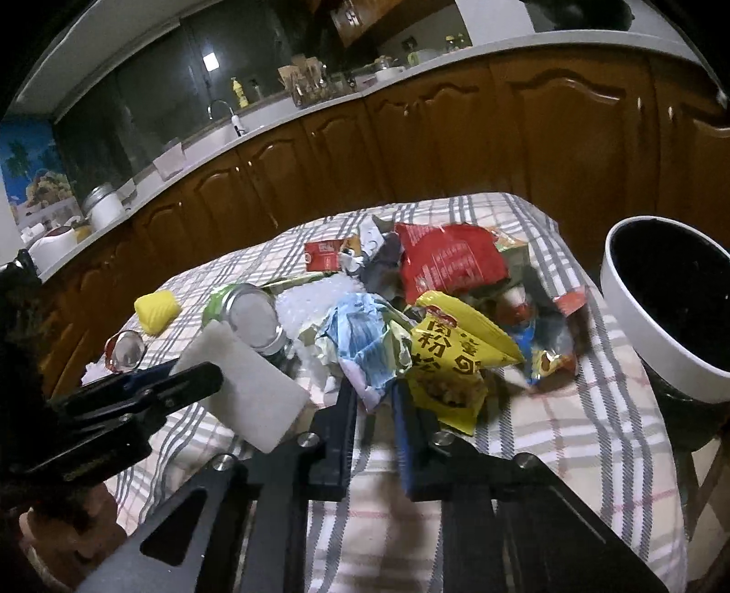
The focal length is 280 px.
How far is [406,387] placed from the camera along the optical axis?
0.374ft

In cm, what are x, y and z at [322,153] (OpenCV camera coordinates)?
(-25.3, -83.0, 127.6)

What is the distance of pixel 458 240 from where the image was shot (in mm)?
158

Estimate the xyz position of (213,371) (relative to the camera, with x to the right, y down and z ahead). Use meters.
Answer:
(-0.089, 0.033, 0.140)

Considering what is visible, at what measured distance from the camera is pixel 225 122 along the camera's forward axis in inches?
53.01

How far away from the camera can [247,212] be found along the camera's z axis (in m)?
1.303

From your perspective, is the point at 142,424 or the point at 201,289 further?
the point at 201,289

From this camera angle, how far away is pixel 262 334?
7.75 inches

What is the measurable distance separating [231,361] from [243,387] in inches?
0.69

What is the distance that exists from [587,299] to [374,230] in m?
0.157

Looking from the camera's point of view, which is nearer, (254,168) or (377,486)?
(377,486)

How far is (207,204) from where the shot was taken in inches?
47.07

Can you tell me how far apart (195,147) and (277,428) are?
6.659ft

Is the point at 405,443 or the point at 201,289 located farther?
the point at 201,289

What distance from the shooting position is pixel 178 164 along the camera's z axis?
53.47 inches

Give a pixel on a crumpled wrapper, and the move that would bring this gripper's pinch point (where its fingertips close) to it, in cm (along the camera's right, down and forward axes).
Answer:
(365, 347), offset (-0.3, -2.2, -1.0)

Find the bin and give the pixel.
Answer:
(639, 329)

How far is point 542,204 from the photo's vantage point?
63.7 cm

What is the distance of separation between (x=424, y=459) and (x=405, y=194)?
1.510 m
